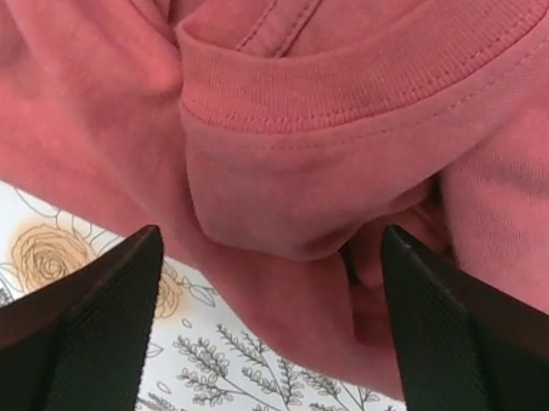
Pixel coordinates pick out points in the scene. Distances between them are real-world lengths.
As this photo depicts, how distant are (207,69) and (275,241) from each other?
48 mm

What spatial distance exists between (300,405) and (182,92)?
0.15 m

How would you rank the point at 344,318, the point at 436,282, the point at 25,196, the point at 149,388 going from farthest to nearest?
the point at 149,388, the point at 25,196, the point at 344,318, the point at 436,282

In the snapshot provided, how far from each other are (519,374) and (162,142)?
0.12 meters

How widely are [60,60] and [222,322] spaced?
0.13 meters

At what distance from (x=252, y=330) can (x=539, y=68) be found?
0.11 meters

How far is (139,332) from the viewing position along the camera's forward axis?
129 mm

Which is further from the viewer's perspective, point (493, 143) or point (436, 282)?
point (493, 143)

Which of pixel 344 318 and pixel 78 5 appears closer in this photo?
pixel 78 5

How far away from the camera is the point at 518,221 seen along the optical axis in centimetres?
13.4

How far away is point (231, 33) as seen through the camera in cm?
13.7

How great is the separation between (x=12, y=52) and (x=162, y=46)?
4.4 centimetres

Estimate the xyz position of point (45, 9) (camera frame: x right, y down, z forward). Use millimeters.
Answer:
(-56, -47, 133)

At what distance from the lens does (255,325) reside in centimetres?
17.2

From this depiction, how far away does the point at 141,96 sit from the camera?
0.15m

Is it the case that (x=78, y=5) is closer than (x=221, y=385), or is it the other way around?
(x=78, y=5)

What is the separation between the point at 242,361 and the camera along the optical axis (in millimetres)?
233

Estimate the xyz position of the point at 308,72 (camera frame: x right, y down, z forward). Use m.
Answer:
(0.008, -0.031, 0.127)

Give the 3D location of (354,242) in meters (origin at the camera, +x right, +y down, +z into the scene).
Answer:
(0.024, 0.011, 0.167)

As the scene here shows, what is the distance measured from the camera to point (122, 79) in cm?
14.7

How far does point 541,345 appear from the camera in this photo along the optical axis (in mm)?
75

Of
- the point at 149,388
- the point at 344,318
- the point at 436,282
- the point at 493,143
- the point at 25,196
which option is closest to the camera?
the point at 436,282

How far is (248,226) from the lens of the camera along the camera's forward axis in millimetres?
151
